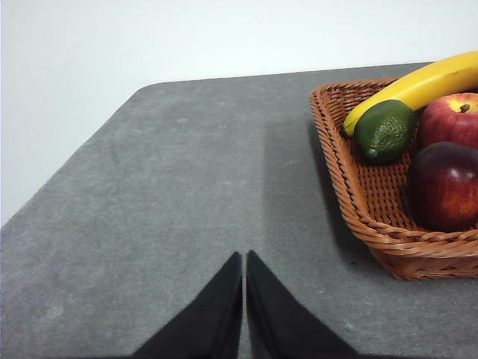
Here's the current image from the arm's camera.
**the red apple vs the banana, which is further away
Tell me briefly.**
That would be the banana.

**In the actual world, the red apple near column 451, row 119 is how far from the green fruit near column 384, row 129? (Unit: metres) Tell me briefly.**
Looks like 0.056 m.

**Depth estimate for the plum, please. (Unit: metres) Tell me briefly.**
Estimated at 0.246 m.

**The wicker basket and the green fruit: which one is nearer to the camera? Tell me briefly.**
The wicker basket, it seems.

**Teleop here, how wide is the green fruit so I can set the jaws? (Unit: metres) Tell me briefly.**
The green fruit: about 0.053 m.

